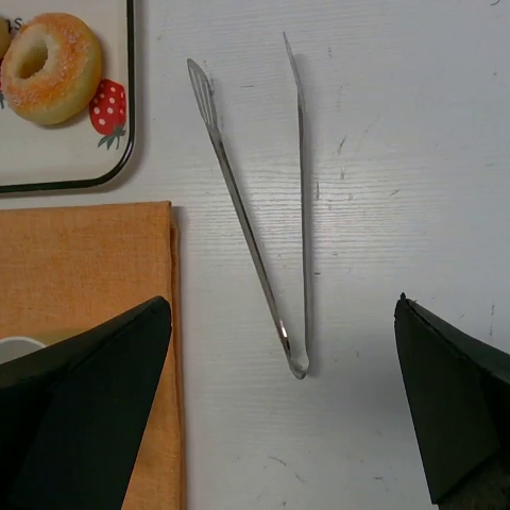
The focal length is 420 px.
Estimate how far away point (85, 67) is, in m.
0.353
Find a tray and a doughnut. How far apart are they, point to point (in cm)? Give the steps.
Tray: at (21, 156), depth ≈ 39.3 cm
Doughnut: at (50, 73), depth ≈ 35.1 cm
Offset in the image plane ≈ 8.0 cm
Depth offset = 39.3 - 35.1 = 4.2 cm
Straight-line distance = √(offset in the image plane² + depth offset²) = √(8.0² + 4.2²) = 9.0 cm
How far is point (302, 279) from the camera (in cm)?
35.0
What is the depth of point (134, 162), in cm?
37.6
